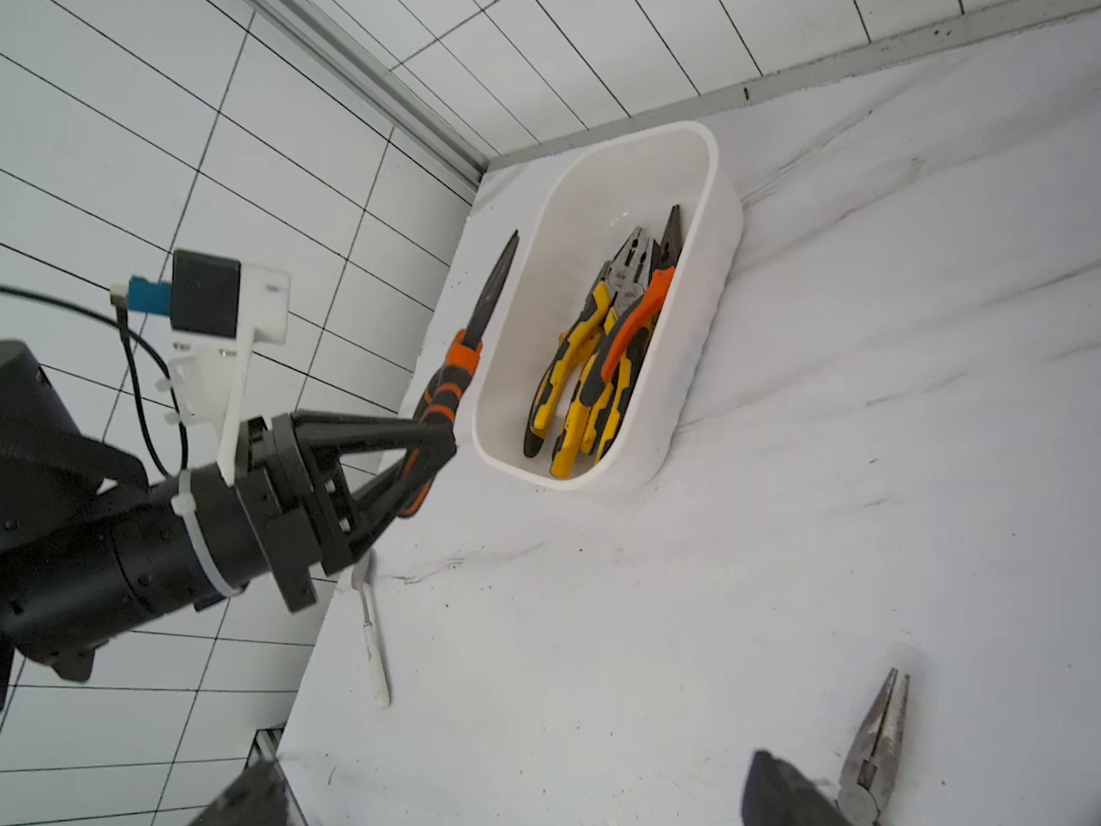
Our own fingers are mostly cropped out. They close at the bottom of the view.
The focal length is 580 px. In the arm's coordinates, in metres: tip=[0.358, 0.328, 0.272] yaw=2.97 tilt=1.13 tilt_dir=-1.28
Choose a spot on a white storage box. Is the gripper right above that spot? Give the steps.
White storage box: pixel (653, 170)
Where the gripper would land: (916, 791)
Gap right in the image ~ -0.058 m
Gap up in the image ~ 0.393 m
Image right, in the arm's axes = (cos(yaw), sin(yaw)) = (cos(2.97), sin(2.97)) = (-0.985, 0.171)
Image up, in the arm's axes = (-sin(yaw), cos(yaw)) = (-0.171, -0.985)
Move = gap right * image right + gap up * image up = -0.058 * (-0.985, 0.171) + 0.393 * (-0.171, -0.985) = (-0.010, -0.397) m
Target = tip + move = (0.358, 0.328) + (-0.010, -0.397) = (0.348, -0.069) m
Length of the move = sqrt((-0.010)**2 + (-0.397)**2) = 0.397 m
Lined up (within 0.02 m)? 0.397 >= 0.02, so no
